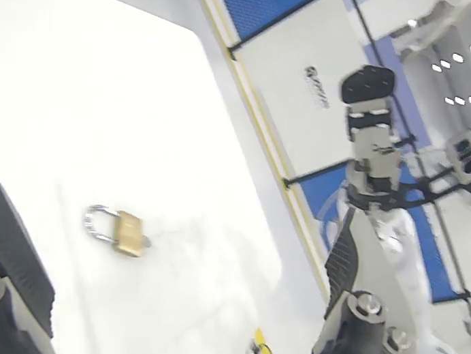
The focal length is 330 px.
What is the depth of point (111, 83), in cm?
43.4
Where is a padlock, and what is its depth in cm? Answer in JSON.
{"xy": [127, 239], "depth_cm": 36.5}
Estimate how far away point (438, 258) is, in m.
3.081
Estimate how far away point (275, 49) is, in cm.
309.7
